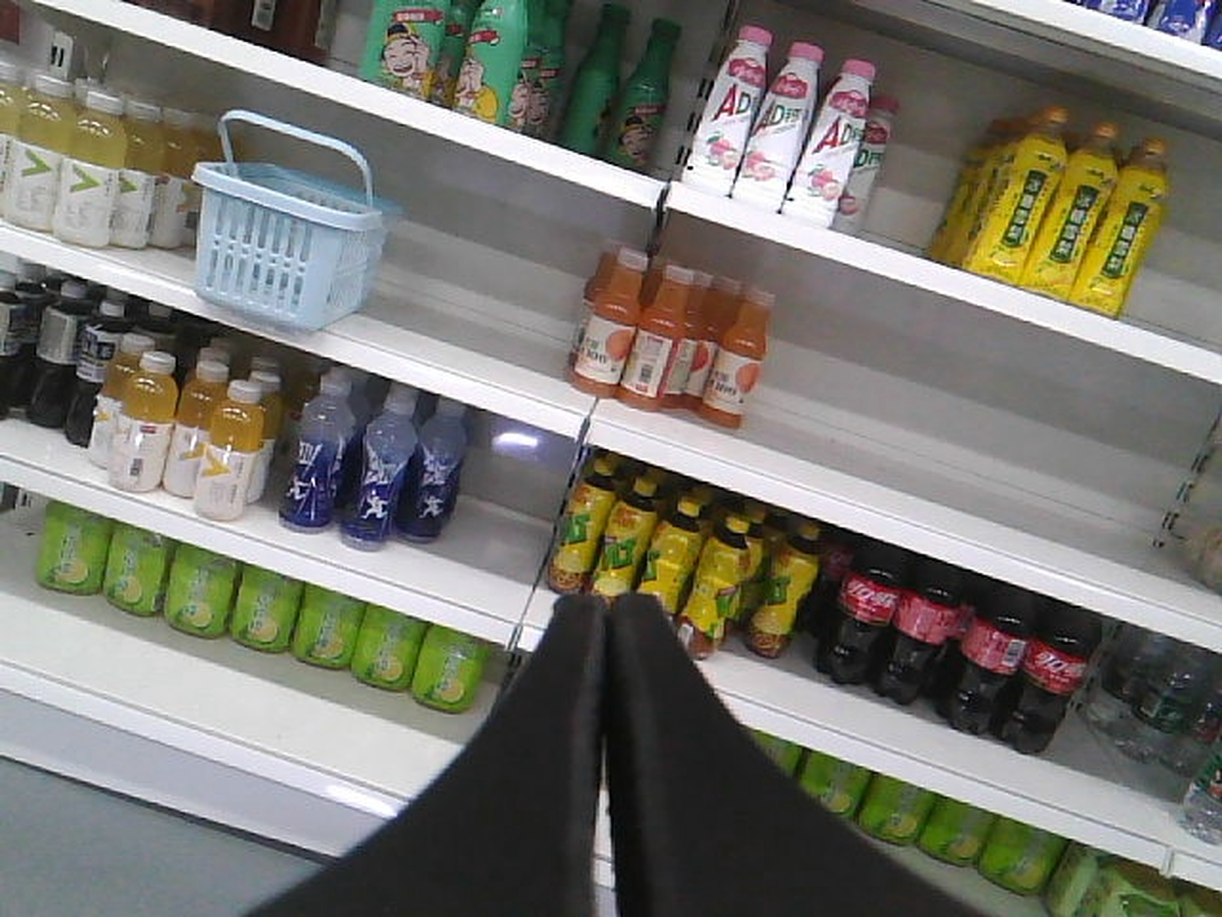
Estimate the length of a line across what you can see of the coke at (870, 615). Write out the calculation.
Physical size ≈ 7.1 cm
Opposite edges: (839, 603), (889, 622)
Apparent size = √((889 − 839)² + (622 − 603)²) = 53 px
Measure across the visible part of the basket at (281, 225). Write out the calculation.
Physical size ≈ 23.2 cm
Opposite edges: (203, 199), (378, 258)
Apparent size = √((378 − 203)² + (258 − 199)²) = 185 px
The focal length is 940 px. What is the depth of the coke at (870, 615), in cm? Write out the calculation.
Distance from the camera = focal length × physical size ÷ apparent size = 940 × 7.1 ÷ 53 = 125.9 cm
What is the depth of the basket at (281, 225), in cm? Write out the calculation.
Distance from the camera = focal length × physical size ÷ apparent size = 940 × 23.2 ÷ 185 = 117.9 cm
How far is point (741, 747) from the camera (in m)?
0.082
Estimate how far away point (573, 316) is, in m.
1.470
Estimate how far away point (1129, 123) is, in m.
1.290
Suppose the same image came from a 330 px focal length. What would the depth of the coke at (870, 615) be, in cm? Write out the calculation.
Distance from the camera = focal length × physical size ÷ apparent size = 330 × 7.1 ÷ 53 = 44.2 cm
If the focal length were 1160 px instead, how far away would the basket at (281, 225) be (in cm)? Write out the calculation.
Distance from the camera = focal length × physical size ÷ apparent size = 1160 × 23.2 ÷ 185 = 145.5 cm
